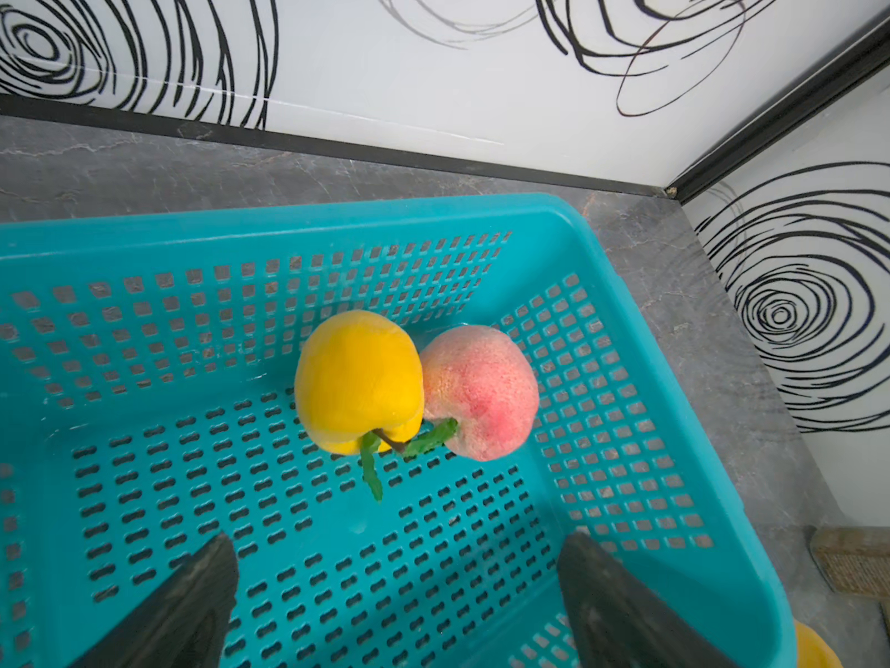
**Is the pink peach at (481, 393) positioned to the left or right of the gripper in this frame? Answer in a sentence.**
I'd say right.

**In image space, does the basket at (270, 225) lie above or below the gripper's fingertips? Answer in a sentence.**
In the image, the basket at (270, 225) is above the gripper's fingertips.

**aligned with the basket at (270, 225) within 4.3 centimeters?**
Nope.

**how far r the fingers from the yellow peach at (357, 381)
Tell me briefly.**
Around 9.6 centimeters to the yellow peach at (357, 381).

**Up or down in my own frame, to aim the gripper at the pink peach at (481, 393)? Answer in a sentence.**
It's down.

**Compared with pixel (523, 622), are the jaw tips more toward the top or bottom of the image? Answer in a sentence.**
The jaw tips are nearer the top of the image than pixel (523, 622).

